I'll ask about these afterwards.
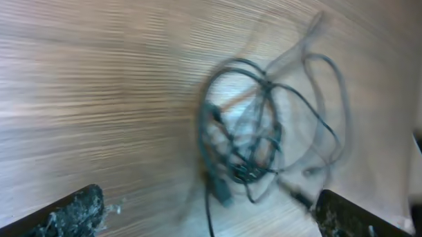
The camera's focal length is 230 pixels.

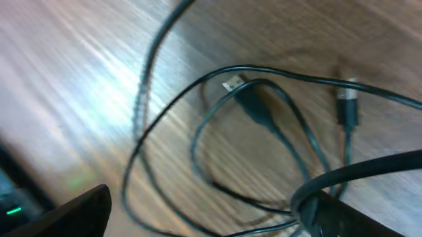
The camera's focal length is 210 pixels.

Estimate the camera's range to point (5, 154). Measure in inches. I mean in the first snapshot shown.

5.0

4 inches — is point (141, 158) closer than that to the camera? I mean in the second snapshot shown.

no

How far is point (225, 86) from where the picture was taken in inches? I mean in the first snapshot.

8.7

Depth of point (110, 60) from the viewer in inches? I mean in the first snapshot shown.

6.1

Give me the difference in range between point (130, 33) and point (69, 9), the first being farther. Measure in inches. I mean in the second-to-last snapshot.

0.9

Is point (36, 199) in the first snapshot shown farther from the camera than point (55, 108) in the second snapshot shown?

no

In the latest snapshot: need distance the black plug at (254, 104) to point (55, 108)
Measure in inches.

8.8

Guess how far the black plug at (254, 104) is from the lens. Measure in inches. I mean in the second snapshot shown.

6.0

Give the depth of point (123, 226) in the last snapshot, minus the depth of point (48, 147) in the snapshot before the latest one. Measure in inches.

3.9

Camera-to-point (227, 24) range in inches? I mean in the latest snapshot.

6.0

